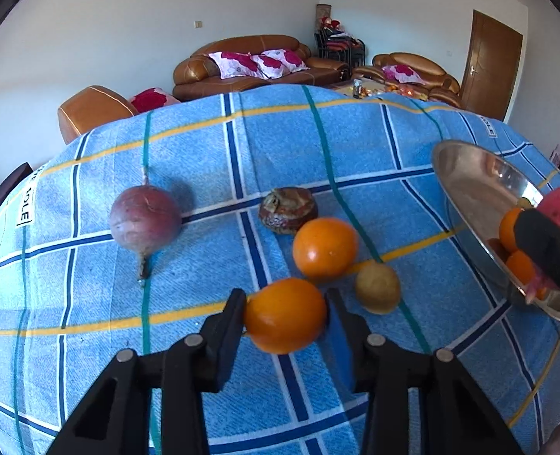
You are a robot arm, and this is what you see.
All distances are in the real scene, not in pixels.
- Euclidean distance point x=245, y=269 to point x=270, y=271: 1.6 centimetres
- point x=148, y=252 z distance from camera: 14.1 centimetres
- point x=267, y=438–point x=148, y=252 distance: 13.2 centimetres
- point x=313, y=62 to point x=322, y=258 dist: 338.1 centimetres
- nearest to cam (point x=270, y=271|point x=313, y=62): Point x=270, y=271
